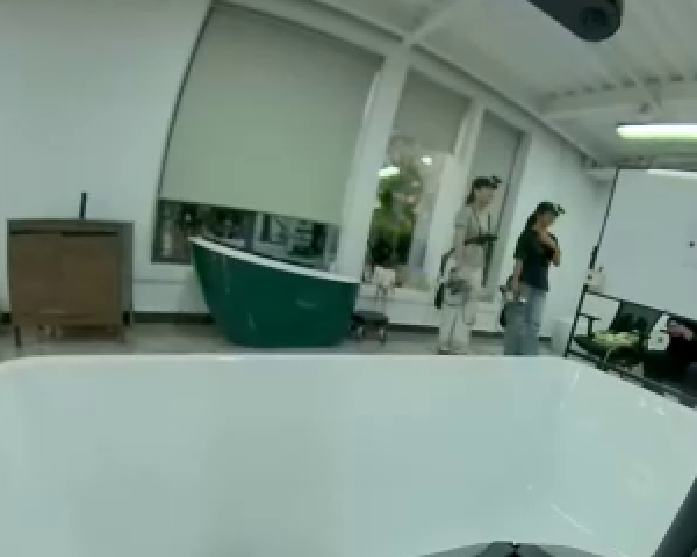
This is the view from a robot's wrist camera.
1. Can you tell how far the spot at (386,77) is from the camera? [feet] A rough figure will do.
11
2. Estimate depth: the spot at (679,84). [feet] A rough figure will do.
7
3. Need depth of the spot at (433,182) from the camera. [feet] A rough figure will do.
12
